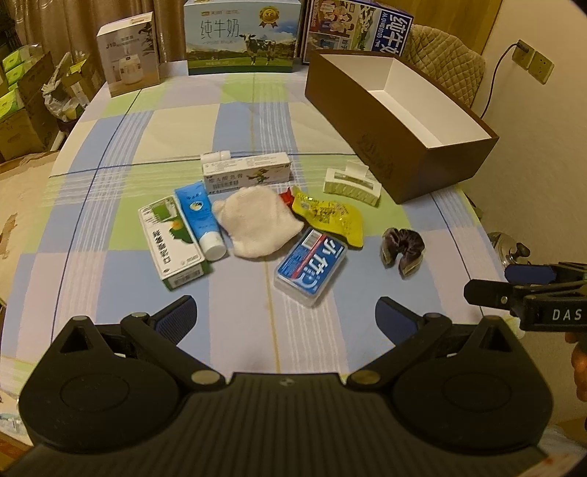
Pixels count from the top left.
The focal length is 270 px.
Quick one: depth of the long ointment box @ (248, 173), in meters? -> It's roughly 0.375m from the lens.
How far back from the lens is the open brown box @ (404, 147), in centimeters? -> Maybe 34.7cm.
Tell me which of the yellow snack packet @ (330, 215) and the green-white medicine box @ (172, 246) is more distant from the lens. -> The yellow snack packet is further away.
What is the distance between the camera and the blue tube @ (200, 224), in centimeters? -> Maybe 32.9cm.
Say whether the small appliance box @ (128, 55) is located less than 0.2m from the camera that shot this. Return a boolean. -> false
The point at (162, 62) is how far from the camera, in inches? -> About 24.3in.
